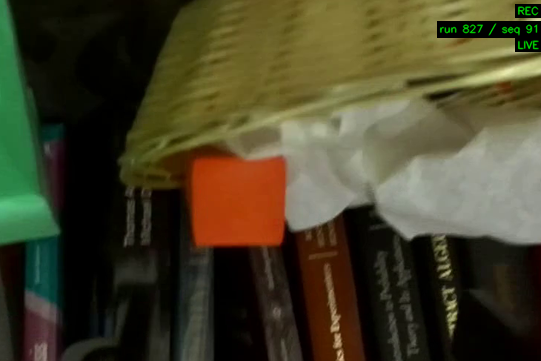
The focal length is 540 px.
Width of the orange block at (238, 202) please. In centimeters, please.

4 centimeters

